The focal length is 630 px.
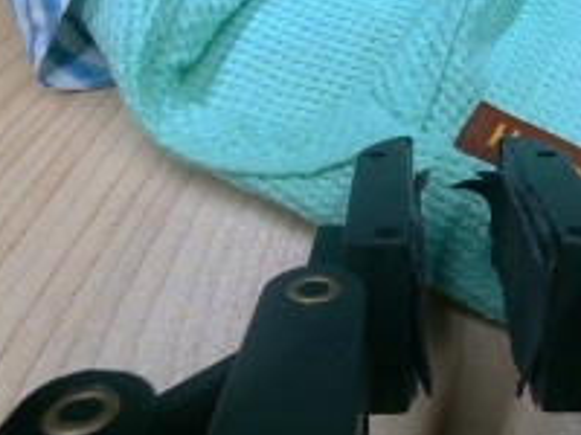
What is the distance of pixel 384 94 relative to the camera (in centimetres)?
10.6

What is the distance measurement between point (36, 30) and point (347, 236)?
88 millimetres

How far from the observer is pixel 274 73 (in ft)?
0.38

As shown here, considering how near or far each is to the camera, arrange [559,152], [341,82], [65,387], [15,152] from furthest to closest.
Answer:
[15,152] > [341,82] > [559,152] > [65,387]

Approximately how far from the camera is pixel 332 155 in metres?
0.10

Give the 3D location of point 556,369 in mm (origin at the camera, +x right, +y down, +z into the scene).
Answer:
(32, 19, 73)

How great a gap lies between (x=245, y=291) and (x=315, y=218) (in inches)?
0.79

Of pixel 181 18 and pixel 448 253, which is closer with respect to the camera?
pixel 448 253

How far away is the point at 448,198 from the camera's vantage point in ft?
0.32

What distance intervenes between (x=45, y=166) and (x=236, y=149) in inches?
1.83

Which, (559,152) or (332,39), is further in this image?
(332,39)

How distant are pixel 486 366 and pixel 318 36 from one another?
0.219 feet

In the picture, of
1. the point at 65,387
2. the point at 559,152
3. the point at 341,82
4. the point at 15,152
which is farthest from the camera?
the point at 15,152

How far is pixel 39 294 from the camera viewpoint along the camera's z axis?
0.399 ft

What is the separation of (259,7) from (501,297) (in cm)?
7.5

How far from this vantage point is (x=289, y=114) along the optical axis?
0.11 meters

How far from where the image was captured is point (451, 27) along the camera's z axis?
0.11 meters

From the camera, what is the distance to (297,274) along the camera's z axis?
0.07 m

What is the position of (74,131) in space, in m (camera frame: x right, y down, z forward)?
(-0.043, -0.018, 0.139)

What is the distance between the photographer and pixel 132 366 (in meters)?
0.11

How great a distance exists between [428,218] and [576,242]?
0.107ft

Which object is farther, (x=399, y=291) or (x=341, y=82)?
(x=341, y=82)

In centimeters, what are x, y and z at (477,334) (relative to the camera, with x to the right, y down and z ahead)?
(3.0, 1.9, 9.6)
